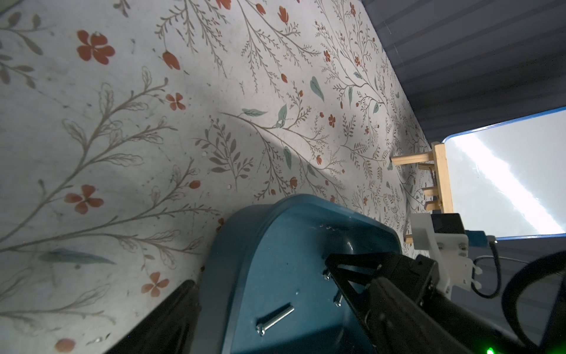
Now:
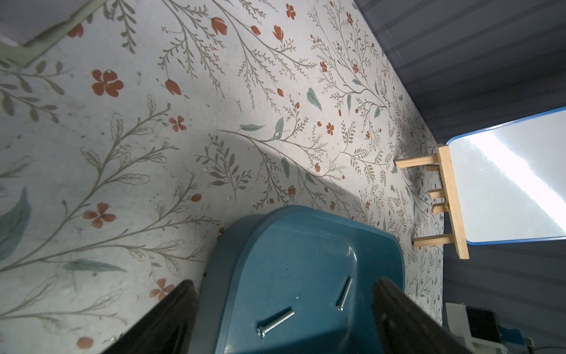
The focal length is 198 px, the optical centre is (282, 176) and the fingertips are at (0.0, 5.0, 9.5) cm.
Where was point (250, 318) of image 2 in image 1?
[249, 315]
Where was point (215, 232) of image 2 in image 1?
[214, 223]
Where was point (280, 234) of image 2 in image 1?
[281, 227]
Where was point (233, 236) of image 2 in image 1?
[237, 227]
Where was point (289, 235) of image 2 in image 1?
[290, 228]
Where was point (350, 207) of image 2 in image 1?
[349, 202]
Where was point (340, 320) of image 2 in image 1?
[337, 316]
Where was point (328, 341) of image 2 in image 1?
[325, 338]
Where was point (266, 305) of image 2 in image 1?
[266, 301]
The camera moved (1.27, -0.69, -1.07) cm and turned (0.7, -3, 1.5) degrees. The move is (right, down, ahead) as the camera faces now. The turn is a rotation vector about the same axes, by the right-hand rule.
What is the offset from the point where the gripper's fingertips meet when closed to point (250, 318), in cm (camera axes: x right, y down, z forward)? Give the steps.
Match in image 1: (249, 315)
Lens distortion: small
Without the rotation = (249, 315) rotated by (-0.7, 3, -1.5) degrees = (263, 318)
Shift in x = 263 − 250 = 13 px
Pixels from centre = 263 − 282 = -19 px
Depth = (focal length × move right − pixels from centre × move ahead) / shift = (198 × 1.27 − (-19) × (-1.07)) / 13 = (251.46 − 20.33) / 13 = 231.13 / 13 = 17.8 cm
Right of the camera ≈ -2.9 cm
Down from the camera ≈ 11.9 cm
From the fingertips = (right, down, depth) − fingertips = (-2.9, 11.9, 17.8) − (0.0, 5.0, 9.5) = (-2.9, 6.9, 8.3) cm
Between the fingers? no
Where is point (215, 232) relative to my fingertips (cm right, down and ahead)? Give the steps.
Match in image 1: (214, 223)
Lens distortion: small
Without the rotation = (214, 223) rotated by (-0.7, 3, -1.5) degrees = (226, 226)
Shift in x = 226 − 215 = 11 px
Pixels from centre = 226 − 282 = -56 px
Depth = (focal length × move right − pixels from centre × move ahead) / shift = (198 × 1.27 − (-56) × (-1.07)) / 11 = (251.46 − 59.92) / 11 = 191.54 / 11 = 17.4 cm
Right of the camera ≈ -5.9 cm
Down from the camera ≈ 4.6 cm
From the fingertips = (right, down, depth) − fingertips = (-5.9, 4.6, 17.4) − (0.0, 5.0, 9.5) = (-5.9, -0.4, 7.9) cm
Between the fingers? no
